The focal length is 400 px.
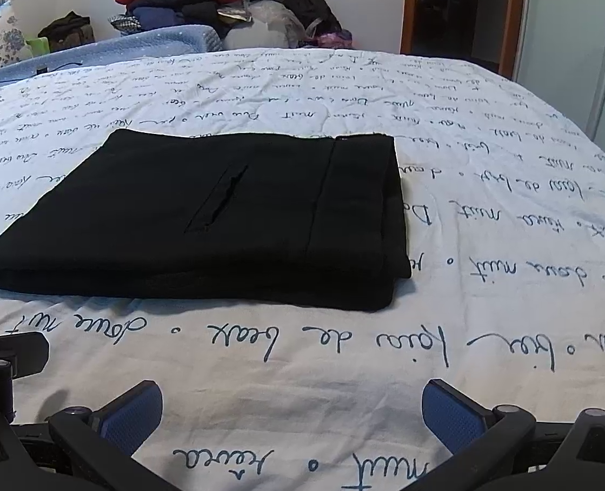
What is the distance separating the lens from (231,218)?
0.717ft

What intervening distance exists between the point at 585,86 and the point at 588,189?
33.15 inches

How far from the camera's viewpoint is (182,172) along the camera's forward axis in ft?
0.883

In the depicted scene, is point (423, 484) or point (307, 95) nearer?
point (423, 484)

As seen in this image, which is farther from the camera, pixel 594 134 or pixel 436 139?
pixel 594 134

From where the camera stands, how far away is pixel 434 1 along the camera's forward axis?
326.4 cm

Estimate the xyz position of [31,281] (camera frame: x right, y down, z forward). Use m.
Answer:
(-0.157, 0.017, 0.197)

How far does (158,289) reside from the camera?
7.52 inches

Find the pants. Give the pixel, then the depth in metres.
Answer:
[200, 224], 0.214 metres

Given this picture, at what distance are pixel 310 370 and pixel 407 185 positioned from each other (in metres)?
0.177

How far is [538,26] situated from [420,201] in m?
1.399

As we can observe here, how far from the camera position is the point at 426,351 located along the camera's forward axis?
6.85 inches

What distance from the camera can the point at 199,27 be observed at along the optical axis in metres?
1.126

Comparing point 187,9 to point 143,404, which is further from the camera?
point 187,9

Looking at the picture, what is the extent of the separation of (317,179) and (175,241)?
0.316ft

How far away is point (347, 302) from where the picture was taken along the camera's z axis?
19.5 centimetres

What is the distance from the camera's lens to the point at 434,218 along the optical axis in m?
0.256

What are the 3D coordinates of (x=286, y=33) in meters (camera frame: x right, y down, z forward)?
(-0.082, -1.168, 1.999)
